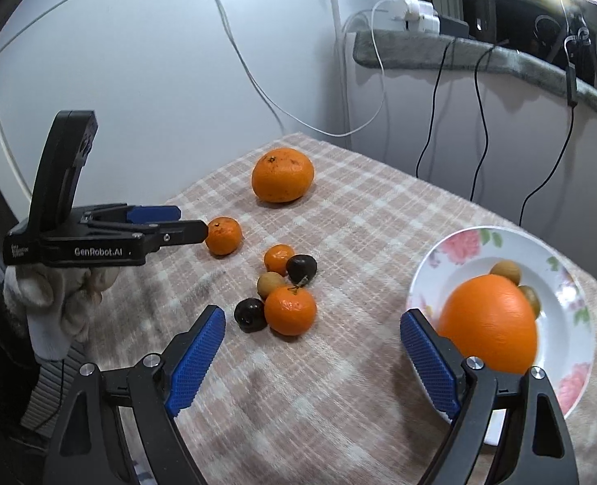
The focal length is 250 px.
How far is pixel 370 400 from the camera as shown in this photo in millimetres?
136

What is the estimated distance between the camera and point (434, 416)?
11.6cm

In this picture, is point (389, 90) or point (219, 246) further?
point (389, 90)

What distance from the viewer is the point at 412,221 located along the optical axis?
242 mm

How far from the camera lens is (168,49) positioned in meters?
0.239

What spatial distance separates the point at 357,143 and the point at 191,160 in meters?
0.391

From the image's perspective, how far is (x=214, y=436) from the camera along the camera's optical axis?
5.03 inches

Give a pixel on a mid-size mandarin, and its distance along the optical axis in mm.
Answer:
(224, 235), 237 mm

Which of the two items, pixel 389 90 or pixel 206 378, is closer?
pixel 206 378

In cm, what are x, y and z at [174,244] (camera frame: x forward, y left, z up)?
(17.2, 9.3, -0.2)

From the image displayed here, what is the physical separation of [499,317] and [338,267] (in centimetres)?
14.3

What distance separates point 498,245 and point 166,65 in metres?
0.453

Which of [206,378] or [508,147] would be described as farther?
[508,147]

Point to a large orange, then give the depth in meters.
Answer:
[282, 174], 0.264 meters

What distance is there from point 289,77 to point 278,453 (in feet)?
1.714

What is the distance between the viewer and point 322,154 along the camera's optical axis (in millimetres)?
369

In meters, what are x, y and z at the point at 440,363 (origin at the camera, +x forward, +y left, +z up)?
(0.069, -0.049, -0.042)

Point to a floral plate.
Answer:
[569, 339]

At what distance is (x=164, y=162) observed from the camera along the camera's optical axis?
332 millimetres

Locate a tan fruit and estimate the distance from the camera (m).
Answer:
(270, 283), 0.194 m

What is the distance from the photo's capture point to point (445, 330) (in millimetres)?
119
